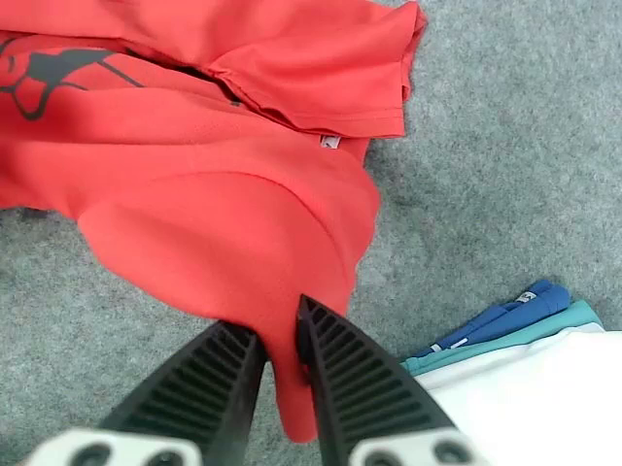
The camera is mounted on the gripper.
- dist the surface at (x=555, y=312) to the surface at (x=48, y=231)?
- 32.6 cm
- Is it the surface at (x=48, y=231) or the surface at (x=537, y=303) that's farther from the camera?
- the surface at (x=537, y=303)
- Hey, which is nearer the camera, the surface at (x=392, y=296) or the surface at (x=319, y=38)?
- the surface at (x=319, y=38)
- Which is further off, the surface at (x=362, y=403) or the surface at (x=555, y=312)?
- the surface at (x=555, y=312)
